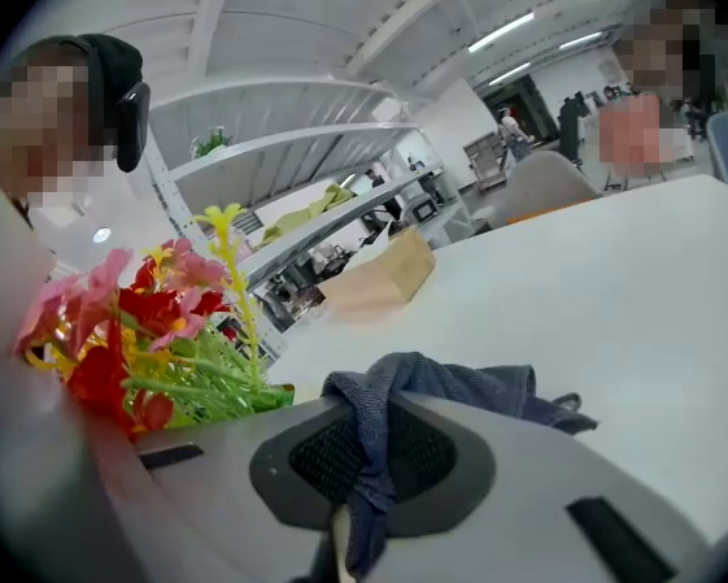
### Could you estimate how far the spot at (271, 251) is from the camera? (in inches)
around 24.9in

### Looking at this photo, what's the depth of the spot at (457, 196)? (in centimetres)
around 169.0cm

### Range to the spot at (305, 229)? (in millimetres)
around 719mm

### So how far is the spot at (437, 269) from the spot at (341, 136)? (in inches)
around 45.9in

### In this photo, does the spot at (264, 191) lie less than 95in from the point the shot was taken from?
yes

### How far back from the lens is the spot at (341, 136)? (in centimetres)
around 101.2cm

